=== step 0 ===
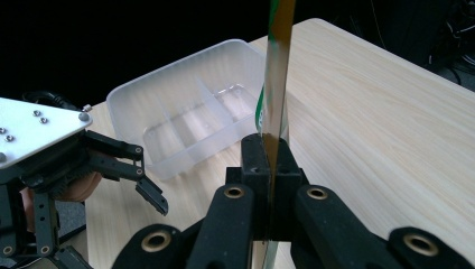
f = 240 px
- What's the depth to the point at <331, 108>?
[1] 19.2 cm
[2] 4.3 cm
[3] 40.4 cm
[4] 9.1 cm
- 3
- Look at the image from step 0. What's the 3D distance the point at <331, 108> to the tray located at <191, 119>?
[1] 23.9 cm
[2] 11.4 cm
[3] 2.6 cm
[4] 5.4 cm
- 1
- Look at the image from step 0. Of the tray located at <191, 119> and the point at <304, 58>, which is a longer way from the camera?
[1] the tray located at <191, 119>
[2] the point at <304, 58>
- 2
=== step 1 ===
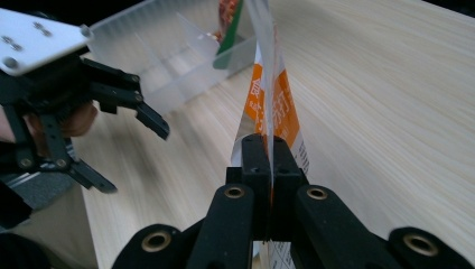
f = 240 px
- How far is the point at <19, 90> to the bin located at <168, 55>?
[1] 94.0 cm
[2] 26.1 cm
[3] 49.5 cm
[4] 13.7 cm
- 2
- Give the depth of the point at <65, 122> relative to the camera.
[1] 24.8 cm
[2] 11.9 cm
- 1
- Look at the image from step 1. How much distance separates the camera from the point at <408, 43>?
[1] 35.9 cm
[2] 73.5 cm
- 1
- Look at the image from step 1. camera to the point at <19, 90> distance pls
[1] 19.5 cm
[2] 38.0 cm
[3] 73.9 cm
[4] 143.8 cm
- 1
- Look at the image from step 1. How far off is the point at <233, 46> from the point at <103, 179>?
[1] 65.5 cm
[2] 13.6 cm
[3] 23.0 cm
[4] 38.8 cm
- 3
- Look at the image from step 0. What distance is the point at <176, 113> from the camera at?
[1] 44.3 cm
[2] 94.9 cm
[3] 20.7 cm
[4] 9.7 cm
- 1
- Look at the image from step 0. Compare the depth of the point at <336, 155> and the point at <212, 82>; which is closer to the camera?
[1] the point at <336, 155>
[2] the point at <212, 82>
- 1
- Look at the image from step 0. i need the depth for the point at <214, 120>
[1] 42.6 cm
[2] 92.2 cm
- 1
